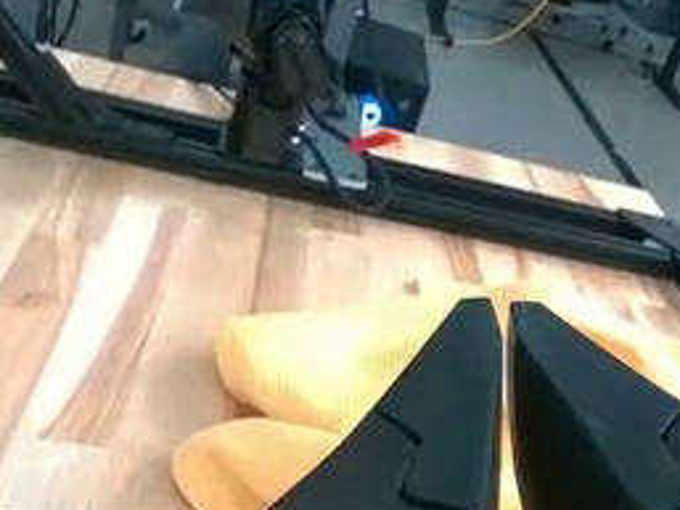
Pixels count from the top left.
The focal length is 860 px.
**Who's farther from the camera here, pixel (x=25, y=450) or pixel (x=152, y=260)?**
pixel (x=152, y=260)

**Who's farther from the camera here, pixel (x=509, y=48) or pixel (x=149, y=25)?**
pixel (x=509, y=48)

**Who's farther from the camera here, pixel (x=562, y=138) or pixel (x=287, y=239)?**
pixel (x=562, y=138)

**Let me know the depth of pixel (x=133, y=43). Report lengths in cm.**
265

